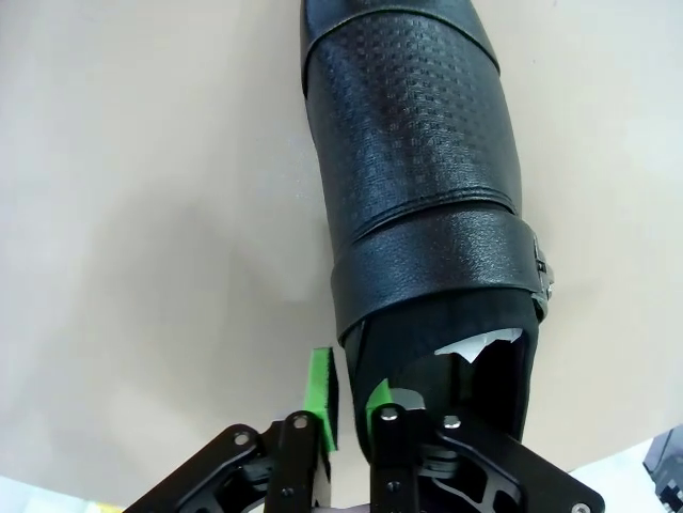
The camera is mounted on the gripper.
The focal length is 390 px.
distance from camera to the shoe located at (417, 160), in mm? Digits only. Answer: 108
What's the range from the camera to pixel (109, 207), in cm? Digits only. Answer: 18.0
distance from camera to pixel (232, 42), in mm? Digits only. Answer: 157
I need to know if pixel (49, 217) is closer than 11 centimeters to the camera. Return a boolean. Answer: false
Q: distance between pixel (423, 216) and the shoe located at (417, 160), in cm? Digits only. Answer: 1.7
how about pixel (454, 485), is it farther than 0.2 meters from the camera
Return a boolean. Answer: false
